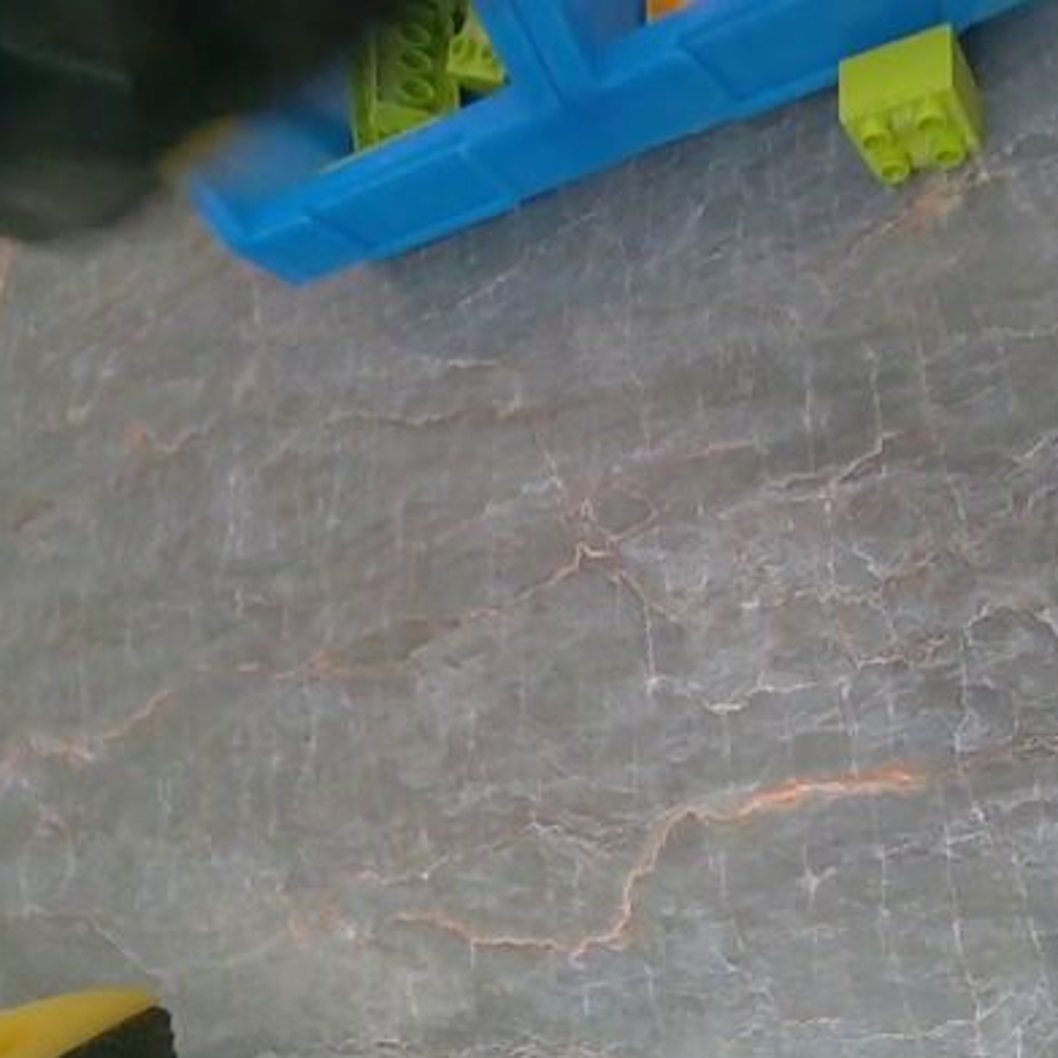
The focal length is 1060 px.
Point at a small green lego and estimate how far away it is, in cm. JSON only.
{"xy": [910, 96], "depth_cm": 28.4}
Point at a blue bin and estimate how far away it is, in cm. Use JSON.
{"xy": [607, 82], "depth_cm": 30.7}
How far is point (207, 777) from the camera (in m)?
0.429
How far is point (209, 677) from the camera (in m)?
0.439
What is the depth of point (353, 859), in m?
0.380
